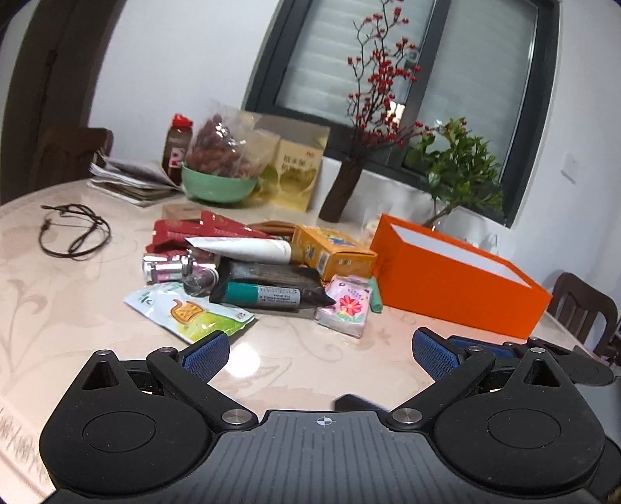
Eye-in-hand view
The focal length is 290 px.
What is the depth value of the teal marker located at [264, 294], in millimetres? Its depth is about 302 millimetres.
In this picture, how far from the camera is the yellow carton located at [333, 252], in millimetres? Estimated at 371 millimetres.
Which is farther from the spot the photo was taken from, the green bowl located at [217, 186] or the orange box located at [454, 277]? It's the green bowl.
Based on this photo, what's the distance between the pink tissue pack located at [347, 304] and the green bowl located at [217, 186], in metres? I get 0.382 metres.
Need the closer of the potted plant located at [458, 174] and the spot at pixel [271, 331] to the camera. The spot at pixel [271, 331], by the look of it.
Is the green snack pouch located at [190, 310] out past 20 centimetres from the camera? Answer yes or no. Yes.
